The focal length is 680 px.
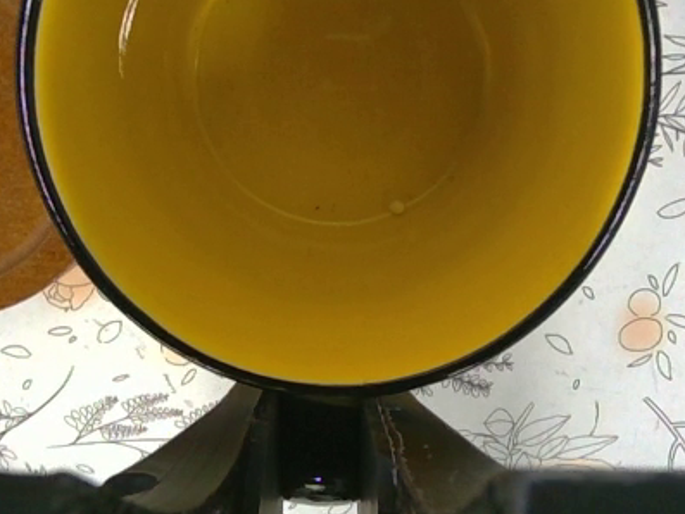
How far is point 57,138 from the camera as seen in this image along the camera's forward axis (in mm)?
97

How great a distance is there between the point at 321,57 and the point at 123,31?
0.063 meters

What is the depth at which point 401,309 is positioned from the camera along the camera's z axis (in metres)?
0.122

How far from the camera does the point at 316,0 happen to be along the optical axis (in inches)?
6.27

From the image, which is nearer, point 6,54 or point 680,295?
point 6,54

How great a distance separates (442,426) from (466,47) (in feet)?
0.316

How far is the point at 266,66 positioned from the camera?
0.536ft

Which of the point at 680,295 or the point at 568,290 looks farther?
the point at 680,295

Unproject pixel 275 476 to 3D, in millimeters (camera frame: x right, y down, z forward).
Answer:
(-9, 30, 92)

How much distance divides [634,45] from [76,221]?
0.268 ft

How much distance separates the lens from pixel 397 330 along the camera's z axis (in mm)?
116

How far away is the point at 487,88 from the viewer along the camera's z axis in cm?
15.5

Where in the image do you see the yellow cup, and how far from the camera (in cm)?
(337, 94), 16.8 cm

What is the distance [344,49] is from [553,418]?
128 millimetres

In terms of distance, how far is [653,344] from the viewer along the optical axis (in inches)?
7.99

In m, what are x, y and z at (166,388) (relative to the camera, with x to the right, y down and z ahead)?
(-0.054, 0.041, 0.207)

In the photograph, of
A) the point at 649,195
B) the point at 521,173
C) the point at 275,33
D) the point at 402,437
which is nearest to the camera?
the point at 402,437

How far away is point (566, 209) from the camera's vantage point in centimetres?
10.5
